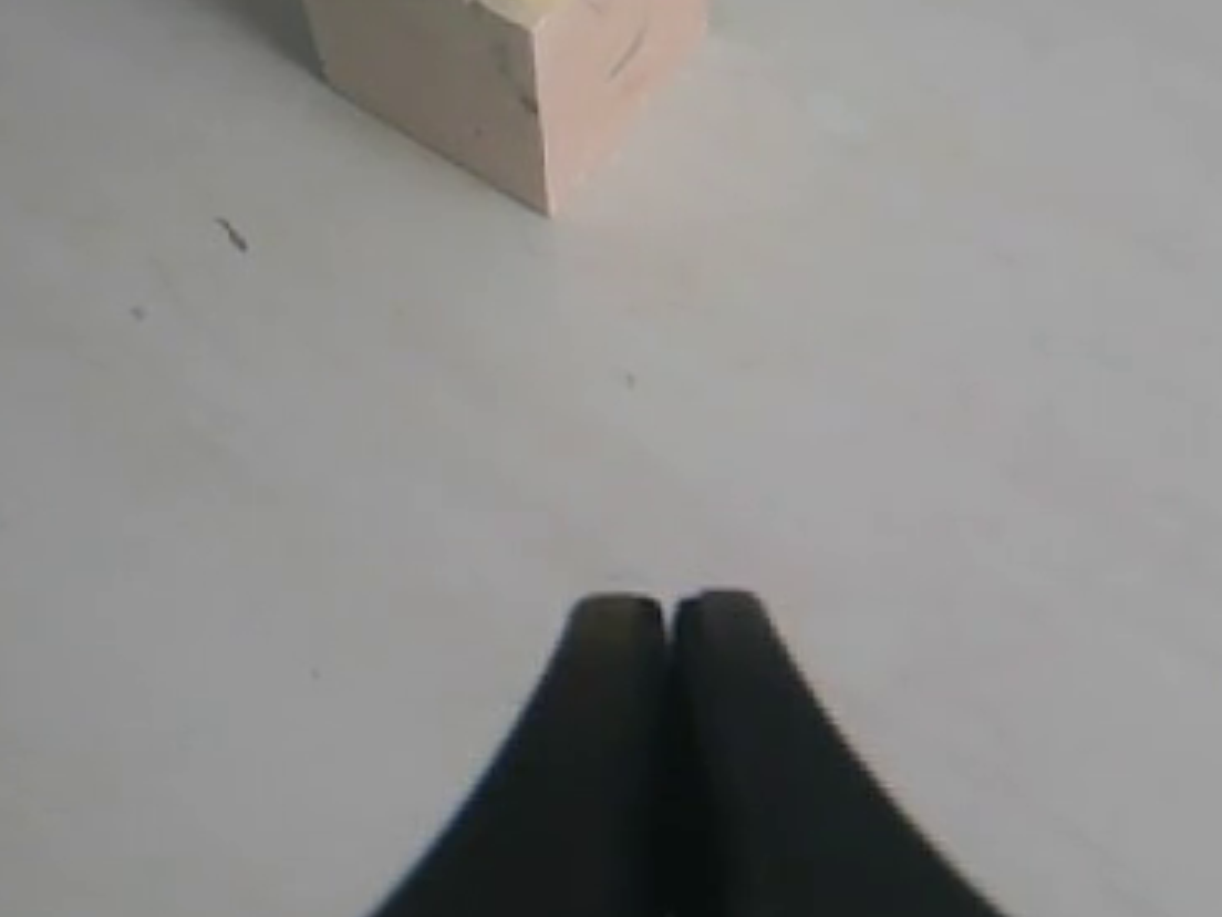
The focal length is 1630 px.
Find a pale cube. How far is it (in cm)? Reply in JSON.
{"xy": [506, 28], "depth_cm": 38.1}
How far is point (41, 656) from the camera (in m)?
0.38
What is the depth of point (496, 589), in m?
0.39
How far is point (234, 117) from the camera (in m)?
0.46
